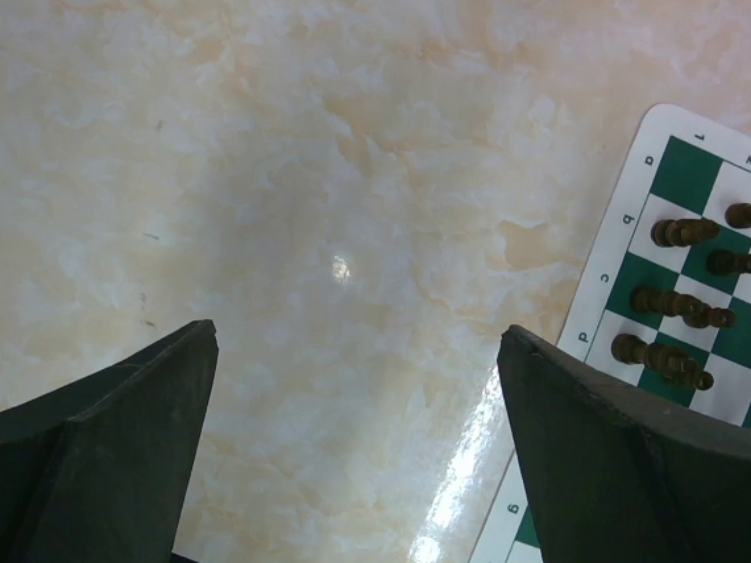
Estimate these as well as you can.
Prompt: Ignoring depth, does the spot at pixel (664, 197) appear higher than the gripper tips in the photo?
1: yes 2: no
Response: 1

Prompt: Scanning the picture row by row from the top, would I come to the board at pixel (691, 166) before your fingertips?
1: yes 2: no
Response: 1

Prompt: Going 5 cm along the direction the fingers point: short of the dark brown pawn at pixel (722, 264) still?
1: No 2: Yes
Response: 2

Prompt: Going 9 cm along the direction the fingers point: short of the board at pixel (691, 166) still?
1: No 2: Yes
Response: 2

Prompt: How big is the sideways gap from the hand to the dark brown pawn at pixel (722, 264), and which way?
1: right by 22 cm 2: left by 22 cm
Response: 1

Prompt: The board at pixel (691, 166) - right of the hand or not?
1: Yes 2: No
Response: 1

